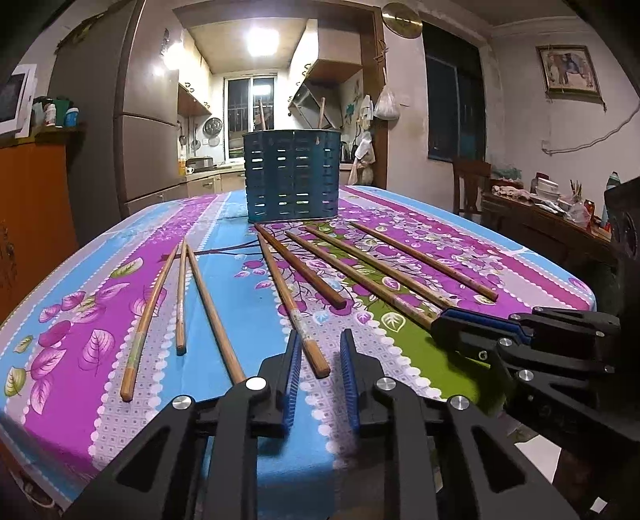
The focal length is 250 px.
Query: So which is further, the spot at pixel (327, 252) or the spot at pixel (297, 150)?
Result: The spot at pixel (297, 150) is further.
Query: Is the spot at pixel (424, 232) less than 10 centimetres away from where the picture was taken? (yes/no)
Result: No
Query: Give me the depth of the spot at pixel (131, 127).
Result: Approximately 61.1 centimetres.
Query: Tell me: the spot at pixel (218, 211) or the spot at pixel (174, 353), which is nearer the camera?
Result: The nearer one is the spot at pixel (174, 353).
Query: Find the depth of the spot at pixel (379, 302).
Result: The camera is 17.3 centimetres from the spot at pixel (379, 302).
